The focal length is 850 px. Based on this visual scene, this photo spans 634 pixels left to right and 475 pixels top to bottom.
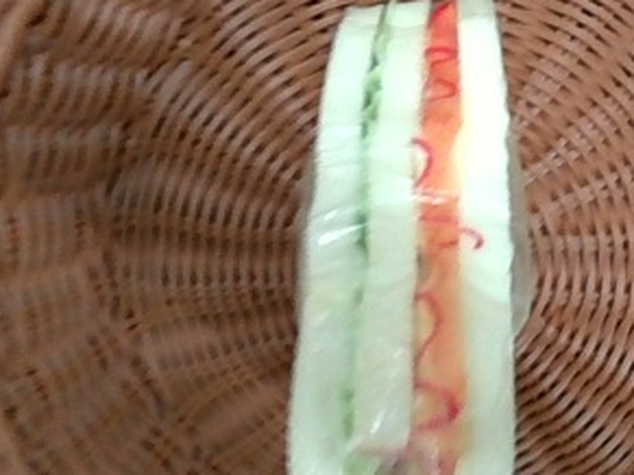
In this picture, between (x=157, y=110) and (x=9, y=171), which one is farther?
(x=157, y=110)

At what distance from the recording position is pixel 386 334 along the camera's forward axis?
0.18 m

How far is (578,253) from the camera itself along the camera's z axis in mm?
271

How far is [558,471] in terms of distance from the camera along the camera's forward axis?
0.937ft

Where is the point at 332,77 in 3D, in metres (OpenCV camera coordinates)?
(0.004, -0.042, 0.221)

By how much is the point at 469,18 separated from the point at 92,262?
0.490 feet

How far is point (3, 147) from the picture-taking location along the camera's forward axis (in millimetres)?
260

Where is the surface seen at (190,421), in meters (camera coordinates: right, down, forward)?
(-0.043, 0.064, 0.303)

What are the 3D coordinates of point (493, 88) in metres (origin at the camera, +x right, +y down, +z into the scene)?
(0.044, -0.037, 0.207)

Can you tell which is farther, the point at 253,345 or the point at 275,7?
the point at 253,345

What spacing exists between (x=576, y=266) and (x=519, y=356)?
0.117 feet

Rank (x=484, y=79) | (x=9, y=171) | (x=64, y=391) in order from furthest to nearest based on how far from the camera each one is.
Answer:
1. (x=64, y=391)
2. (x=9, y=171)
3. (x=484, y=79)

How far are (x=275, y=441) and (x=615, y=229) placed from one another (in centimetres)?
13.7

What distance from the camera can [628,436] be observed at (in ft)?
0.92

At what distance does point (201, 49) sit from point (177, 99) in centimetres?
1.8

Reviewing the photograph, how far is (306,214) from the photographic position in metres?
0.20

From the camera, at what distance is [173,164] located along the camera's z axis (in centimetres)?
28.6

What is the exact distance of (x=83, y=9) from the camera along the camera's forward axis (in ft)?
0.82

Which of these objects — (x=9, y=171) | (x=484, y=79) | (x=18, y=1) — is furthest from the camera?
(x=9, y=171)

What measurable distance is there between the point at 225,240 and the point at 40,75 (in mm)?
76

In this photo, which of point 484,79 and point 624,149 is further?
point 624,149

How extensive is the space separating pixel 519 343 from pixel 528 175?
0.186 ft

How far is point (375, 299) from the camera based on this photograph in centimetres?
18.4
